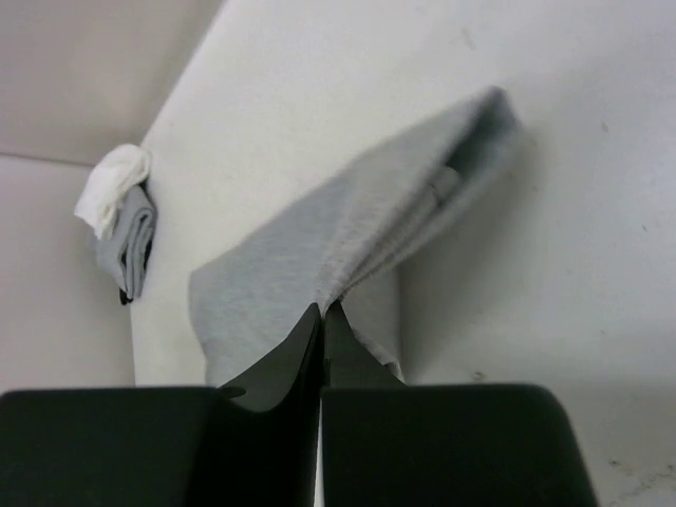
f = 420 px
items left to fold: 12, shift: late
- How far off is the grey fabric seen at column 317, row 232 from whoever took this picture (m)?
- 0.321 m, roughly.
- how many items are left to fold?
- 12 items
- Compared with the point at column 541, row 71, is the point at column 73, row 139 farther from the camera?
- Yes.
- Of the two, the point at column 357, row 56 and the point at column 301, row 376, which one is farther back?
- The point at column 357, row 56 is more distant.
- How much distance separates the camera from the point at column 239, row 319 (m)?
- The depth is 0.414 m.
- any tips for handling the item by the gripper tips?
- Pinch firmly, lift slowly, avoid dragging it.
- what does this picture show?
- A black gripper is pinching a piece of grey fabric over a marked white surface, with a small pile of white, grey and black cloth off to the left.
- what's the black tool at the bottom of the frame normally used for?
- It's a gripper, used for grasping and holding objects.
